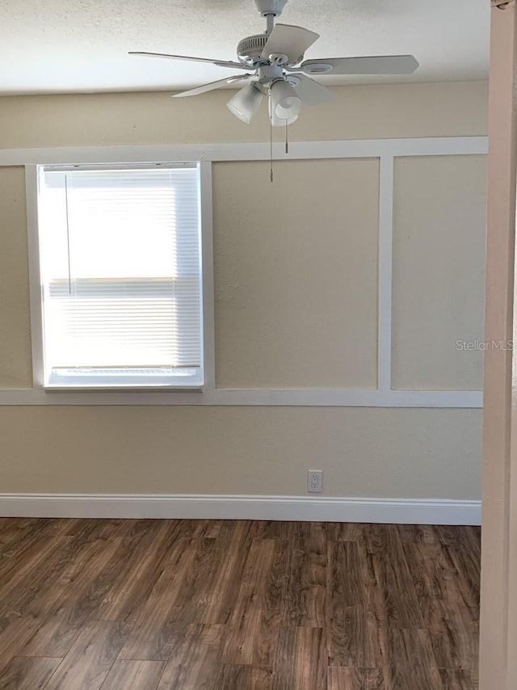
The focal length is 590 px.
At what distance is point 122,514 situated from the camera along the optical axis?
12.0 ft

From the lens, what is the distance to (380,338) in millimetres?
3467

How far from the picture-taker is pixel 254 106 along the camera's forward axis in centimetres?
238

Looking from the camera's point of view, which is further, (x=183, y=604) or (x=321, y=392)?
(x=321, y=392)

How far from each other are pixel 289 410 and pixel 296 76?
195 centimetres

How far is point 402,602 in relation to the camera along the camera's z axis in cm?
266

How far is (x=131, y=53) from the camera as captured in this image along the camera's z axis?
6.43 feet

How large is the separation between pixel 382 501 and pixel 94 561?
169 cm

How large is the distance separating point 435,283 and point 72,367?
226 cm

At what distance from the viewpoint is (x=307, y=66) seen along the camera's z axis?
2.13 m

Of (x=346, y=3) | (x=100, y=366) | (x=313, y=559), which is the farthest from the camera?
(x=100, y=366)

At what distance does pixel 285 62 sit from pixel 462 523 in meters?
2.76

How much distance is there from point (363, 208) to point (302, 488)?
5.63ft

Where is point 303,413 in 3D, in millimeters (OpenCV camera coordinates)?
(271, 413, 3559)

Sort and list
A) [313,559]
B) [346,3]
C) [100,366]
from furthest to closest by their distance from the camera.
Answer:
1. [100,366]
2. [313,559]
3. [346,3]

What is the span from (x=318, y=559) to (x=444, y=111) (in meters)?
2.59

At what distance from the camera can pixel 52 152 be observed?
353cm

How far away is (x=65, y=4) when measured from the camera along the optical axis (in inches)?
90.0

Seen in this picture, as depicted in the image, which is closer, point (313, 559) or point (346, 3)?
point (346, 3)

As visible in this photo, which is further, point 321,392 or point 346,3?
point 321,392

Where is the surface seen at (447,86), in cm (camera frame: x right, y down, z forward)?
(107, -147, 334)

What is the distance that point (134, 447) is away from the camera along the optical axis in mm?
3652

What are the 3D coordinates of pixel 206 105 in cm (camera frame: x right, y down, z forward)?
(-31, -141, 346)
